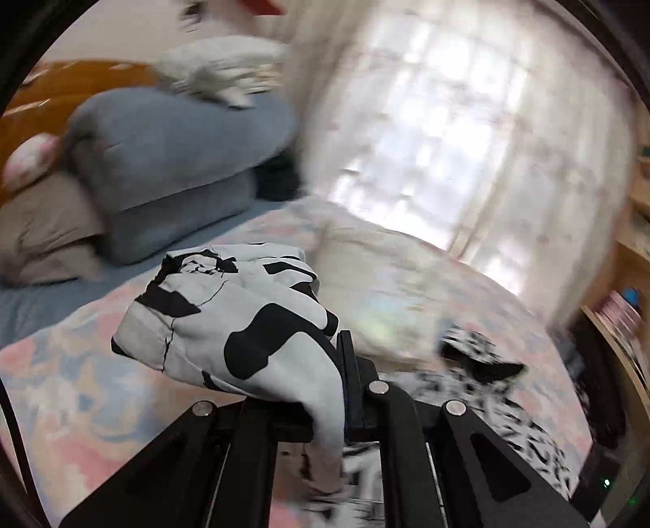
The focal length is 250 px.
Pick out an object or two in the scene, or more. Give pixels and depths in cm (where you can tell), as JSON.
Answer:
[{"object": "cream pillow", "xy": [385, 284], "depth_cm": 44.2}, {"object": "black-and-white printed garment", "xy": [228, 321], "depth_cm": 7.0}, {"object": "bed", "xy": [81, 390]}, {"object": "rolled blue blanket", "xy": [171, 159], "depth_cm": 37.8}]

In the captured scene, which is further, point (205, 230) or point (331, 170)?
point (331, 170)

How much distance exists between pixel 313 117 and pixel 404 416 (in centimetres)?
137.7

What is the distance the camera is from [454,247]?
127.0cm

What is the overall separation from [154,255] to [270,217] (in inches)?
16.97

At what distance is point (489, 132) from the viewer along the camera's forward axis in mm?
910

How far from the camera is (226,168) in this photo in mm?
561

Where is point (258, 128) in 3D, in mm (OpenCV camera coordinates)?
(-172, -384, 558)

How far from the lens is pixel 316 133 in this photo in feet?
3.803

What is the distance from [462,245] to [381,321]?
3.679 feet

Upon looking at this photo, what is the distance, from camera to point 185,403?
25.9cm

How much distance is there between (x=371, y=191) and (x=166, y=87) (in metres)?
1.123

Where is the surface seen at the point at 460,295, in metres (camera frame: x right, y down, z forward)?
(0.500, 0.076, 0.814)

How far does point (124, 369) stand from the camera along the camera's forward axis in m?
0.252

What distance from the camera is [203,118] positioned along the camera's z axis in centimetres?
40.9

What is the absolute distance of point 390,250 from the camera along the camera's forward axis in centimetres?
49.4

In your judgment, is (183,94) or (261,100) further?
(261,100)
